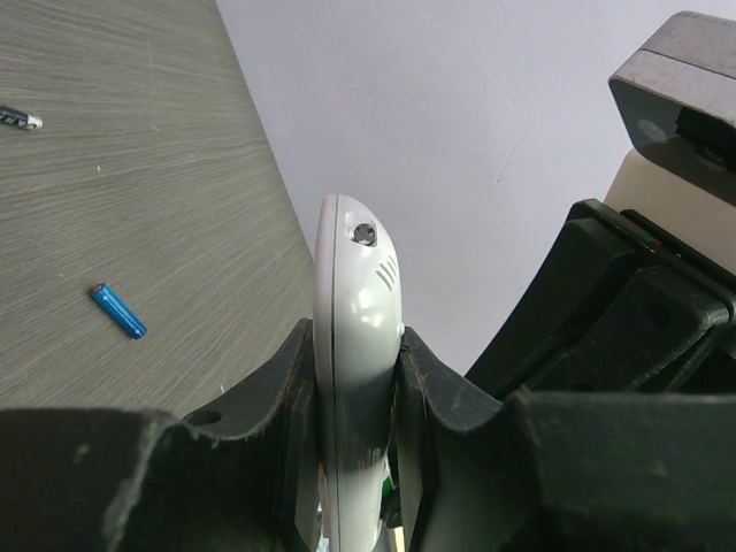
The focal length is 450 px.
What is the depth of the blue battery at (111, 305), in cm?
28.7
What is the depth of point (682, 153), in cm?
13.0
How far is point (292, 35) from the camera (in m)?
0.636
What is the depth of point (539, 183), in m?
0.672
